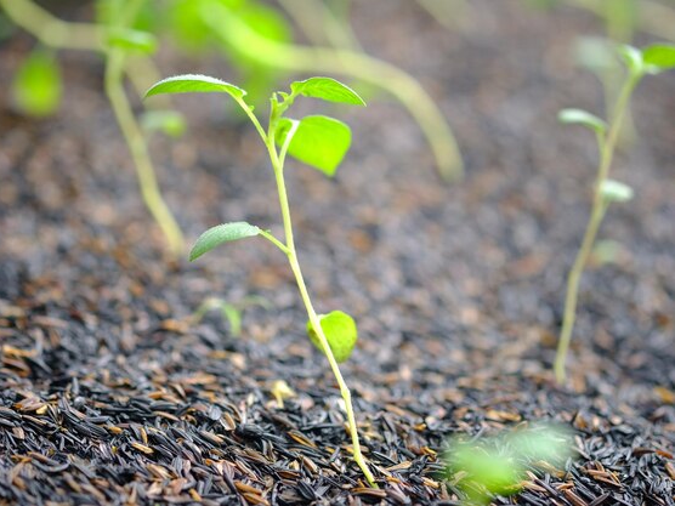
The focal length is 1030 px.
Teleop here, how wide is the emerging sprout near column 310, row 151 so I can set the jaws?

5.0 centimeters

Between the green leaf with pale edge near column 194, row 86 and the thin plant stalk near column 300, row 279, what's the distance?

5.6 centimeters

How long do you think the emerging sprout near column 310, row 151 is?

11.0 centimeters

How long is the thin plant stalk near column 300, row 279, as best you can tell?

10.4 centimeters

